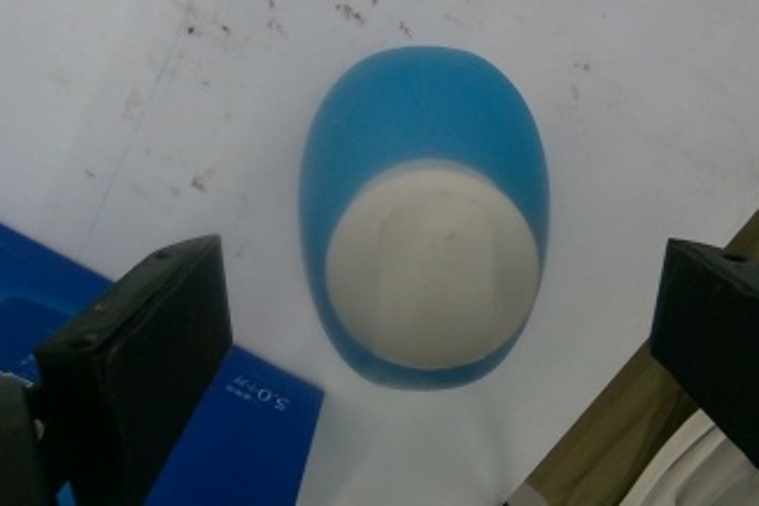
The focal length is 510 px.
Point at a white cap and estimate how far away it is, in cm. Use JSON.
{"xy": [431, 266], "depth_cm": 6.7}
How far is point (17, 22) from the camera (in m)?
0.246
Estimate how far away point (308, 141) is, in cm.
25.9
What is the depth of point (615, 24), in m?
0.243
